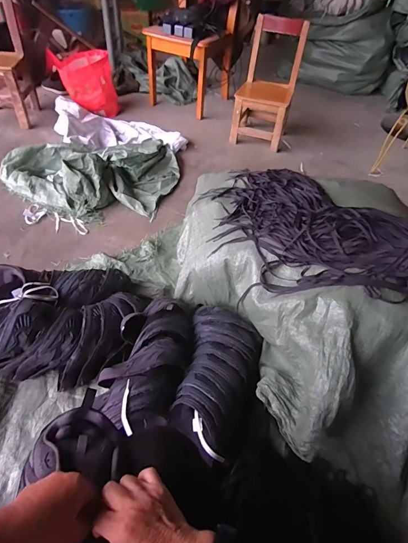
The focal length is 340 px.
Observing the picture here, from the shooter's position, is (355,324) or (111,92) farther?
(111,92)

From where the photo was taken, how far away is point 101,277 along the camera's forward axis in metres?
1.03

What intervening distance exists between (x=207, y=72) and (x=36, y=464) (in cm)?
227.0

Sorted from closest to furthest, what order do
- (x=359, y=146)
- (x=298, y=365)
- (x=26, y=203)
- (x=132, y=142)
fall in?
(x=298, y=365) < (x=26, y=203) < (x=132, y=142) < (x=359, y=146)

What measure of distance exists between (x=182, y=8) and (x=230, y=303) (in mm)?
2066

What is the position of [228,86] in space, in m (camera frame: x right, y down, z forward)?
(0.176, -1.322, 2.350)

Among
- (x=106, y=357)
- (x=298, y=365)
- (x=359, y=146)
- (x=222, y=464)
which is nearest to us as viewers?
(x=222, y=464)

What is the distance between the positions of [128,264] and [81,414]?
798 mm

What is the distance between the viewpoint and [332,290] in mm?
786

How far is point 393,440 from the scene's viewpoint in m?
0.80

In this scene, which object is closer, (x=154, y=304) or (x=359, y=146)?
(x=154, y=304)

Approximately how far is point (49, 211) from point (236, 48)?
67.41 inches

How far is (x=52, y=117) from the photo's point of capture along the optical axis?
6.627ft

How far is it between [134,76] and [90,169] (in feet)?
4.73

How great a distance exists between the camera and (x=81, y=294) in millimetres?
985

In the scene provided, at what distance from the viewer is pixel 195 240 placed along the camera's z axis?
1019 mm

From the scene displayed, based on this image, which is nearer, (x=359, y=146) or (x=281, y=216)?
(x=281, y=216)

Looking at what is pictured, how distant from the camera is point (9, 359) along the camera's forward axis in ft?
2.72

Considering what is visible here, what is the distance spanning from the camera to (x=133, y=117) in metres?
2.21

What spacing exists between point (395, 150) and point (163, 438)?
81.61 inches

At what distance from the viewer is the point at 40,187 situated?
1449 millimetres

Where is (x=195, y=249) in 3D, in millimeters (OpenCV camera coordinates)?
(-25, -67, 1015)

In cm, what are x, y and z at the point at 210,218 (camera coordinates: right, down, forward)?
(2.1, -16.1, 101.7)
